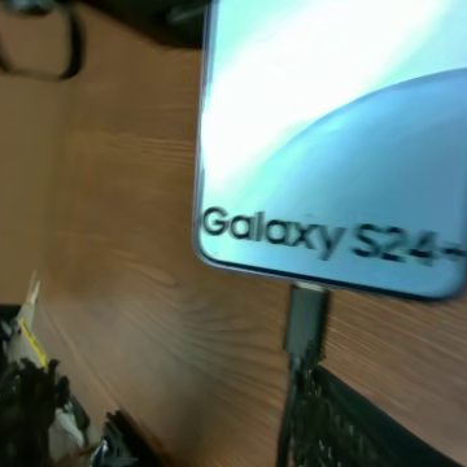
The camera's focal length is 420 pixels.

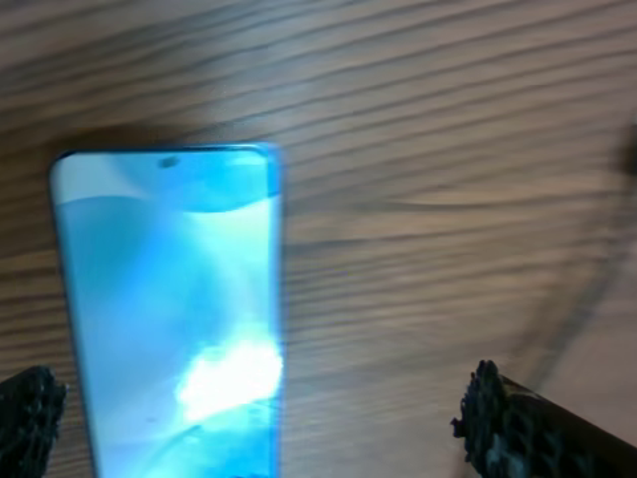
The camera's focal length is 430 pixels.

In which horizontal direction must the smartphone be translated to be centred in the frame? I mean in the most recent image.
Right

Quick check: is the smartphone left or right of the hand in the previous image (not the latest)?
Right

